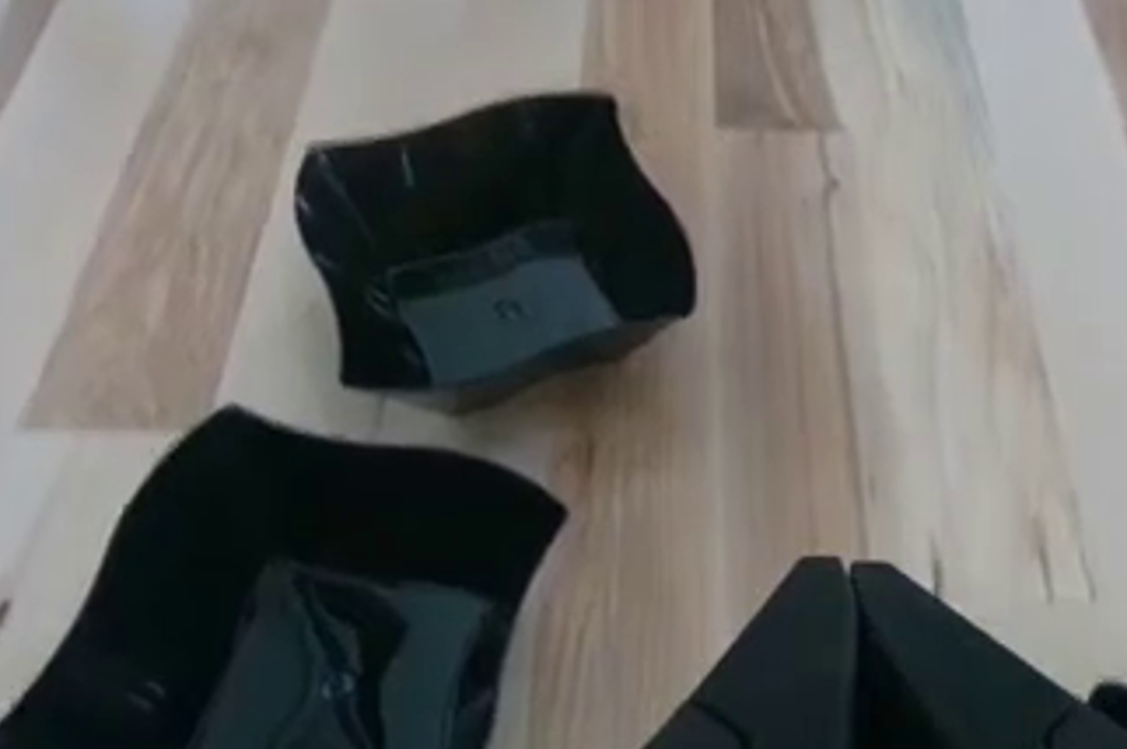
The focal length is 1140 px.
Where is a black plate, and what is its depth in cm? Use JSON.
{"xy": [495, 232], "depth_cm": 32.4}
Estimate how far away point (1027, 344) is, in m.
0.316
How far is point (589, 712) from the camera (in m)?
0.250
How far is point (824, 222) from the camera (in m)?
0.338
